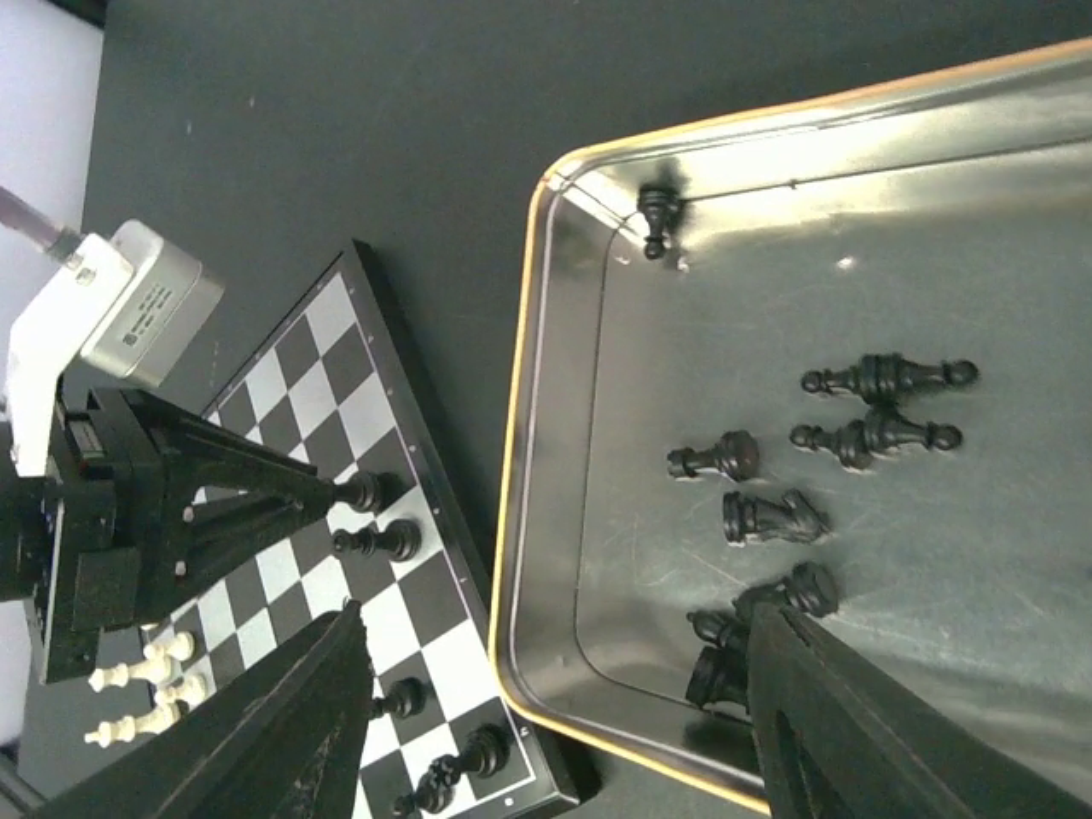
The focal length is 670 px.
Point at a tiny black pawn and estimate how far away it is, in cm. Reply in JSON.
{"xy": [400, 538], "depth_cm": 28.7}
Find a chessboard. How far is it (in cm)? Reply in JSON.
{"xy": [325, 393], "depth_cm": 34.3}
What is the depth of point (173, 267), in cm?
19.0
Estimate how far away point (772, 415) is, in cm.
22.4
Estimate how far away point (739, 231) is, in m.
0.237
